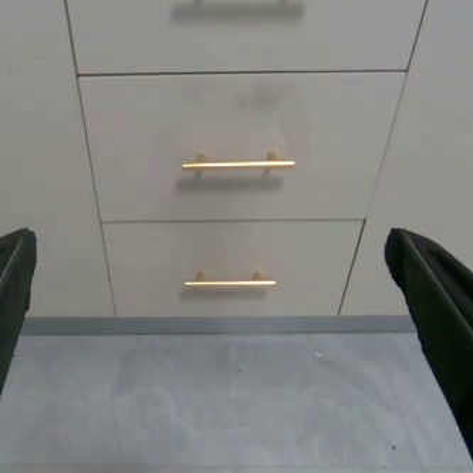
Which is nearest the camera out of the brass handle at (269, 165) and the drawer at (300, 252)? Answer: That's the brass handle.
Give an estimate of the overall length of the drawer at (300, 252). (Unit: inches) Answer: I'd put the drawer at (300, 252) at 15.1 inches.
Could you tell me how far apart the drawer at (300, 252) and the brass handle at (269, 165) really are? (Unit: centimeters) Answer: 17.2 centimeters
